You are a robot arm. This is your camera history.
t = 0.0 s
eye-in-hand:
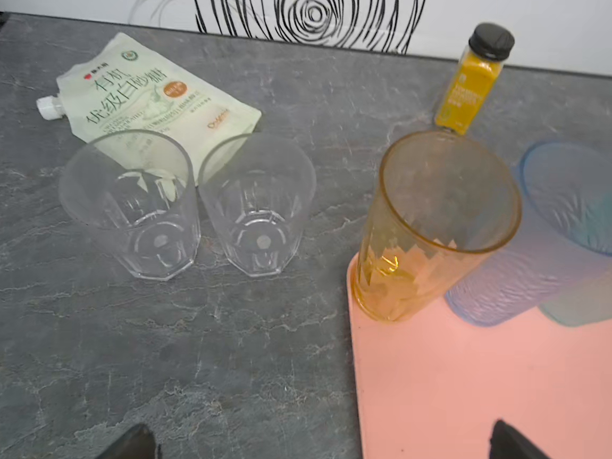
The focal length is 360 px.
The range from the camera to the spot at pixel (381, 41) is 535 millimetres.
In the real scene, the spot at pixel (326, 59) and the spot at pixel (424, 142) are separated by 316 millimetres, point to point.
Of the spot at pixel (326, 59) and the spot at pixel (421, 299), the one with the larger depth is the spot at pixel (326, 59).
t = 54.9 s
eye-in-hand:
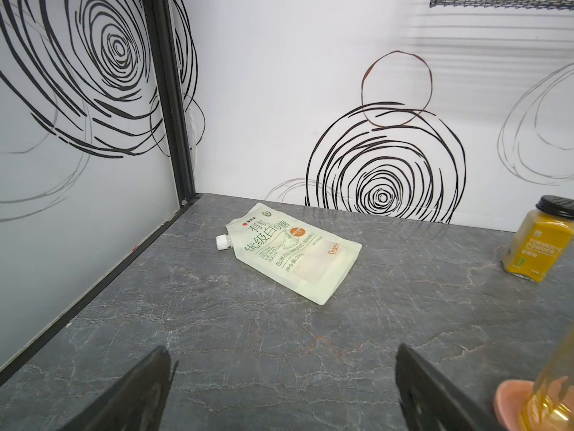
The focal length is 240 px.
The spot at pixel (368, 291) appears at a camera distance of 310 millimetres.
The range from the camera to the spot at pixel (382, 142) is 479 millimetres.
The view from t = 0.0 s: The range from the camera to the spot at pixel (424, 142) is 218 millimetres.
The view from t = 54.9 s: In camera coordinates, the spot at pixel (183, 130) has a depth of 499 millimetres.
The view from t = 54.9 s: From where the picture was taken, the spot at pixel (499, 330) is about 272 millimetres away.
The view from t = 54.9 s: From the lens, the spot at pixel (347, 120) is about 473 millimetres away.
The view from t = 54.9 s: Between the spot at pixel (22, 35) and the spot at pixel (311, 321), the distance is 413 millimetres.
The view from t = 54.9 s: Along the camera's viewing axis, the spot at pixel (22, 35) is 248 millimetres out.
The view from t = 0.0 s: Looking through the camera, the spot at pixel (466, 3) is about 492 millimetres away.
